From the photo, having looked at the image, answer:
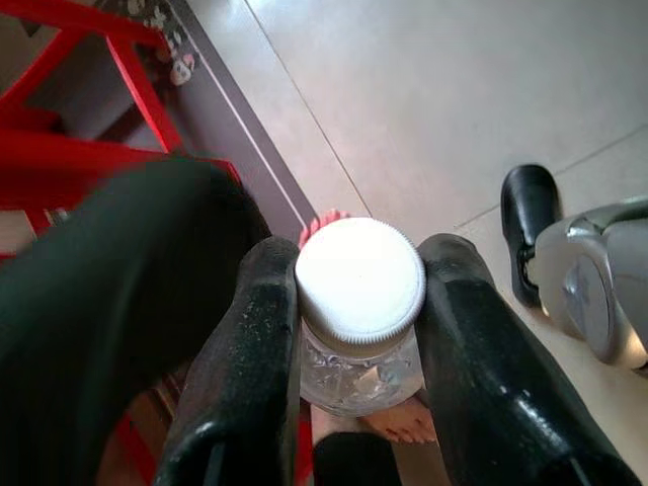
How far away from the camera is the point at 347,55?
655mm

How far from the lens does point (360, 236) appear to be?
0.286 ft

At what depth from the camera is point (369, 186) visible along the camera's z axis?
26.56 inches

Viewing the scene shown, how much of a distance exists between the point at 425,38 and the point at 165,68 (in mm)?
467

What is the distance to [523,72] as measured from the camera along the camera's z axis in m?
0.585

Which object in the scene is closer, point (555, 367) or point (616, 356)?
point (555, 367)

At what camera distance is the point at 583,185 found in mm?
587

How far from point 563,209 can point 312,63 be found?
451mm

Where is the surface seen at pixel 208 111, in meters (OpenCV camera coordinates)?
(-0.219, -0.238, 0.744)

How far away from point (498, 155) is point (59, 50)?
2.336 ft

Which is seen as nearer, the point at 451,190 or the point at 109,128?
the point at 451,190

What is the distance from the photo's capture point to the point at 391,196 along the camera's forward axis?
66.5 centimetres

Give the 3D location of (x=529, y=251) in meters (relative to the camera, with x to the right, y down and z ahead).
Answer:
(0.281, 0.012, 0.576)

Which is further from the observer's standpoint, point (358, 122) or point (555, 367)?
point (358, 122)

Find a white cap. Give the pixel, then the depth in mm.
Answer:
(360, 277), 83 mm

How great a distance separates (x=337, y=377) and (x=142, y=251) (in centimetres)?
17.3

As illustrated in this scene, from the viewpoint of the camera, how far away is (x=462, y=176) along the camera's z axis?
63.0cm

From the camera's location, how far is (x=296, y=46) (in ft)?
2.228
